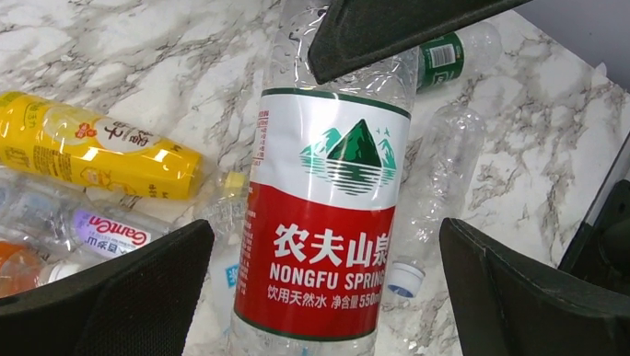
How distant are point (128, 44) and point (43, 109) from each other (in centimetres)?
15.4

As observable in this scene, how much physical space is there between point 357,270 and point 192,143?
32.8 centimetres

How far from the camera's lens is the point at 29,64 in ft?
1.466

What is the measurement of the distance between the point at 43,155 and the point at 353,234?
31.7 cm

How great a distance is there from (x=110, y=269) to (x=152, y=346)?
0.023 meters

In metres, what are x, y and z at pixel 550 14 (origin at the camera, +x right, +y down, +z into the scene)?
(0.361, -0.252, 0.582)

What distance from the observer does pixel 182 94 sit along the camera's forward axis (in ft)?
1.495

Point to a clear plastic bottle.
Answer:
[328,228]

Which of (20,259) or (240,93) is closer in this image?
(20,259)

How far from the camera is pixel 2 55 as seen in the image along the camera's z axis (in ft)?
1.469

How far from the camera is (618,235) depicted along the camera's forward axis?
40.5 cm

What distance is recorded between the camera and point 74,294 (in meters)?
0.081

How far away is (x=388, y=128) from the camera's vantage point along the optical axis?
0.147 meters

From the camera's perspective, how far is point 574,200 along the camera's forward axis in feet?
1.512

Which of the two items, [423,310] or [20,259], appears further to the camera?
[423,310]

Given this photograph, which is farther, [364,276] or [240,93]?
[240,93]

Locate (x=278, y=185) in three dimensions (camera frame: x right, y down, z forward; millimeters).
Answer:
(-13, 3, 146)

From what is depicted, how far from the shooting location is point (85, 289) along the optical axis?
0.278 feet
